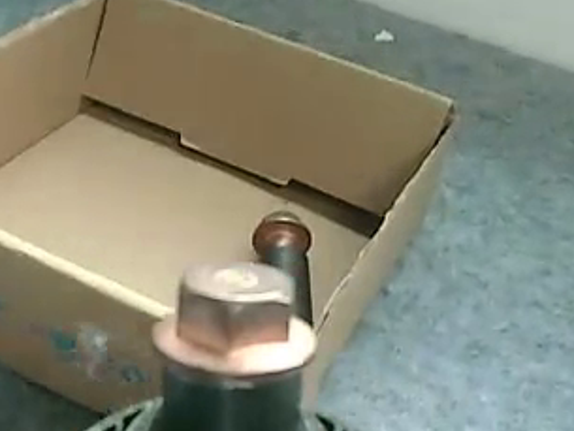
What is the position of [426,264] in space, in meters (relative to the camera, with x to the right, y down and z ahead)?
(0.053, 0.019, 0.321)

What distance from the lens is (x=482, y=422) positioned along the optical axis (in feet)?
0.874

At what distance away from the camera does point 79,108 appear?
36.3cm

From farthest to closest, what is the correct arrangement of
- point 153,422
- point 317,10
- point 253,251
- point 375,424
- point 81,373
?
point 317,10
point 253,251
point 375,424
point 81,373
point 153,422

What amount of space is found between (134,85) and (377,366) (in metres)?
0.158

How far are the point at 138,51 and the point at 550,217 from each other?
18.2 cm

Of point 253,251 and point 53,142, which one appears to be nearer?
point 253,251

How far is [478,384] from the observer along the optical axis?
0.278 meters

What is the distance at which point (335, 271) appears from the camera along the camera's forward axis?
309 mm

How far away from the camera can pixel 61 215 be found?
31.4 cm

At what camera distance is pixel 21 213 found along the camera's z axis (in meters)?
0.311

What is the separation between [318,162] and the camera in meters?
0.330

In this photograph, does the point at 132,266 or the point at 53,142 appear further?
the point at 53,142

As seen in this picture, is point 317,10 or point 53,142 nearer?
point 53,142

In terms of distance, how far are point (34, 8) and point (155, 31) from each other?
12.1 centimetres

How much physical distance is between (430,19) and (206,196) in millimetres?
203

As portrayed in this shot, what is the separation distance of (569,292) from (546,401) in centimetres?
5.6

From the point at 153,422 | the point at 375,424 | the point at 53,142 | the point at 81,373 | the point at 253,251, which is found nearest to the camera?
the point at 153,422

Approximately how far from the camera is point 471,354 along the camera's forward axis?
288mm

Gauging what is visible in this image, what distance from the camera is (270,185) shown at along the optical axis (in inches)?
13.48

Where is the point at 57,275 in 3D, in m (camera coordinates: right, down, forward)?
(-0.059, 0.016, 0.218)

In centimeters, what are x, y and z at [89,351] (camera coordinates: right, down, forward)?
(-5.4, 3.7, 22.9)

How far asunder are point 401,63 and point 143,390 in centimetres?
25.9
